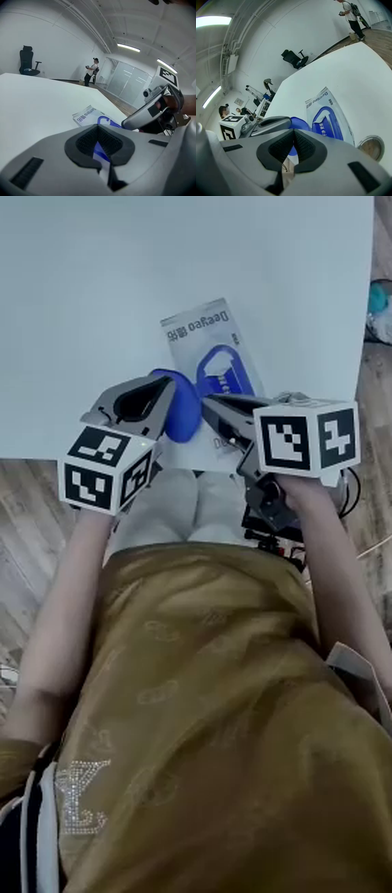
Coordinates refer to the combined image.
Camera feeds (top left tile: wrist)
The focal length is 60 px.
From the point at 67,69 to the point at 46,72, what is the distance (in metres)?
0.99

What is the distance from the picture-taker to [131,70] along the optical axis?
131.69 inches

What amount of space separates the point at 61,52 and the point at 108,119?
276.6cm

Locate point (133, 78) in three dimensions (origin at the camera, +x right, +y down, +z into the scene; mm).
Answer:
(2373, -1247, 3377)

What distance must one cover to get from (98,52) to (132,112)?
13.896ft

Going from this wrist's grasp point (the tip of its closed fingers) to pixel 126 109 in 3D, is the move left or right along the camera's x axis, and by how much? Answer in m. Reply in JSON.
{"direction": "right", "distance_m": 1.426}

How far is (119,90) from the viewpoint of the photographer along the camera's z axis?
155.44 inches

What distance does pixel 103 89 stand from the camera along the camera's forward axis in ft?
14.70

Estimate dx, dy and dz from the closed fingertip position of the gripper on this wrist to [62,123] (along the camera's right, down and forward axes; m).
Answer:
(-0.114, 0.028, 0.042)

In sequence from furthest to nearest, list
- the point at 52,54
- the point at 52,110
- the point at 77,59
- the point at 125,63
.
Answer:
the point at 125,63 → the point at 77,59 → the point at 52,54 → the point at 52,110

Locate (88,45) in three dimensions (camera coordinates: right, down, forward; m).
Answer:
(-0.487, -2.788, 2.416)

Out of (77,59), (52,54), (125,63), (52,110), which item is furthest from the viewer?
(125,63)

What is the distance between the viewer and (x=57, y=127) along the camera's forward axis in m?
0.14

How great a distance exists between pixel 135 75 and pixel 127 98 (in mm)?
1666

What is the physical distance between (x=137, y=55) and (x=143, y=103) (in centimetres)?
322.8

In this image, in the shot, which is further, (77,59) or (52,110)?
(77,59)

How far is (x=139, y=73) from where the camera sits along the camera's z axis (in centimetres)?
313.3

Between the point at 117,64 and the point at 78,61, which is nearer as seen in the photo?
the point at 78,61

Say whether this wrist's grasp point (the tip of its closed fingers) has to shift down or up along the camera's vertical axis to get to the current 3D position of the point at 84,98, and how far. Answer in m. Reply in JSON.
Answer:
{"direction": "up", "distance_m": 0.050}

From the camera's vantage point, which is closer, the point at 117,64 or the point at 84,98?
the point at 84,98

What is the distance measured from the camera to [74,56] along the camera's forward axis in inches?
88.38

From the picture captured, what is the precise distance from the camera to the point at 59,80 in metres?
2.31

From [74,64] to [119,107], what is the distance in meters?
3.02

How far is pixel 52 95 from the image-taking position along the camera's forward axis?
23.6 centimetres

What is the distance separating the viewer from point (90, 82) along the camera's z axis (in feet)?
14.93

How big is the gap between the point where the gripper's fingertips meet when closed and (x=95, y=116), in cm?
9.6

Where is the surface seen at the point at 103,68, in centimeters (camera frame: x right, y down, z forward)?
(44.3, -233.8, 423.2)
